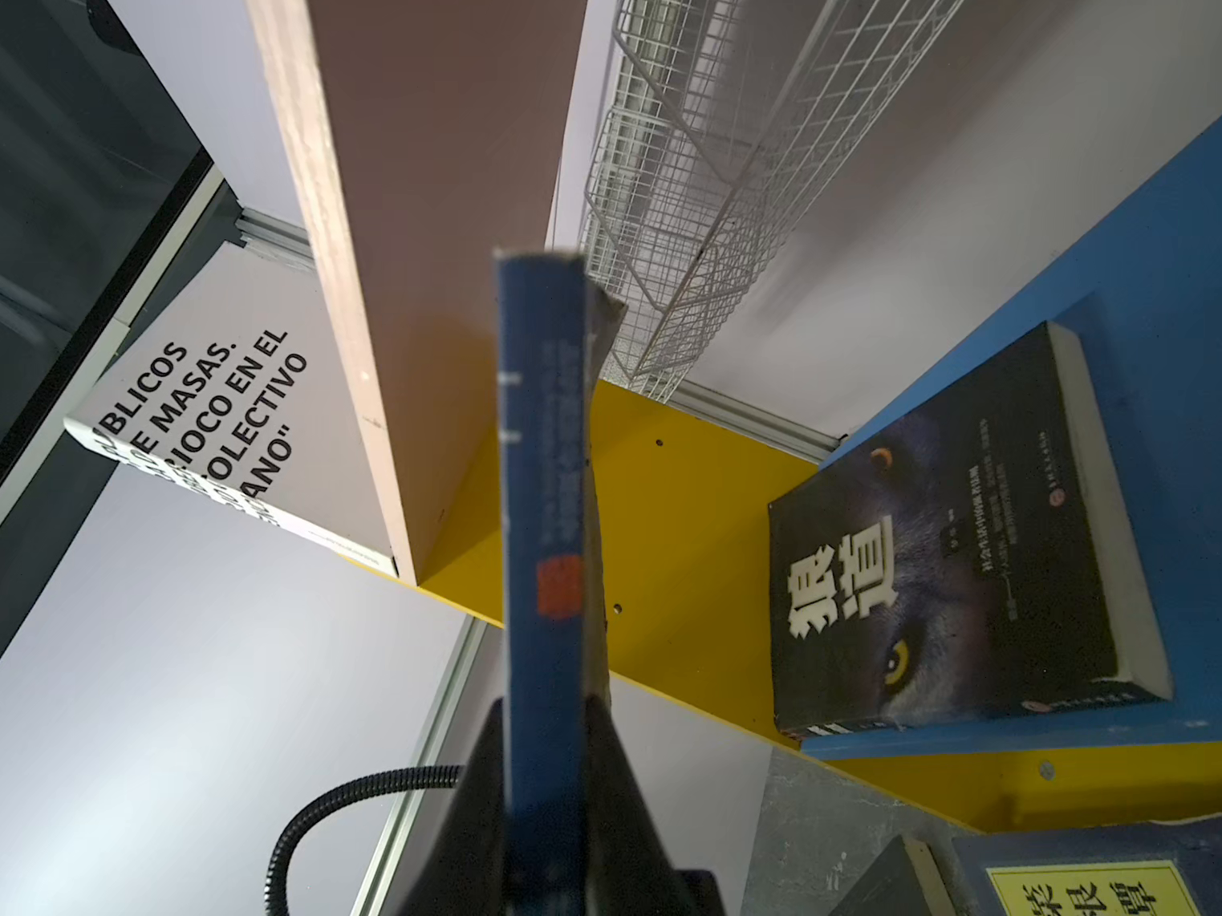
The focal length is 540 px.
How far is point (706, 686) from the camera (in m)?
0.34
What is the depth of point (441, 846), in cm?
6.2
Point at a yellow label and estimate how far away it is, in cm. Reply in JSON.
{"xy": [1100, 887], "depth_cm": 25.6}
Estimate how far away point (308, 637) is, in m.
0.70
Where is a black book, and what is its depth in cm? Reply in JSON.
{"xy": [961, 600], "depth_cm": 23.1}
